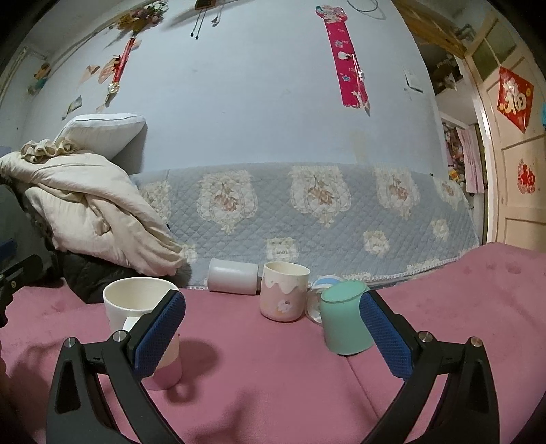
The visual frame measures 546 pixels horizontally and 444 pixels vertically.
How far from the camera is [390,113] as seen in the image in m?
0.69

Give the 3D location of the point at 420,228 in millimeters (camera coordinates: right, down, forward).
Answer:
(508, -7, 592)

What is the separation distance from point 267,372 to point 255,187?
20.72 inches

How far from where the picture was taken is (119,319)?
13.1 centimetres

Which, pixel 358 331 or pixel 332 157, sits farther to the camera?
pixel 332 157

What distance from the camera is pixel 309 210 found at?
620mm

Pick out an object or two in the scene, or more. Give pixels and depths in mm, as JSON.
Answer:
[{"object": "white cup", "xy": [232, 281], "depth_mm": 446}, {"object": "mint green cup", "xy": [343, 316], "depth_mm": 257}, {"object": "quilted grey cover", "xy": [324, 212], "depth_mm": 618}]

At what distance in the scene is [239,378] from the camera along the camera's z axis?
19.6cm

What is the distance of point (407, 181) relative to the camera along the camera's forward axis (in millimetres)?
639

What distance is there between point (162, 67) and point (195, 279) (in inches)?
39.04

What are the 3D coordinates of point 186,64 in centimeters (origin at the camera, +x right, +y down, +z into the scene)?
(-40.2, -76.9, 68.2)

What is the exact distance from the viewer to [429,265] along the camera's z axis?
1.761 ft

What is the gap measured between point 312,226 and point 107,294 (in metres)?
0.54

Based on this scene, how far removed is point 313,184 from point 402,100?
64.7cm

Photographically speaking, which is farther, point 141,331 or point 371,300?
point 371,300

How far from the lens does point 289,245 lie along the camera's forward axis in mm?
596

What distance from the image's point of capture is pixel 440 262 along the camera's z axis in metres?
0.54
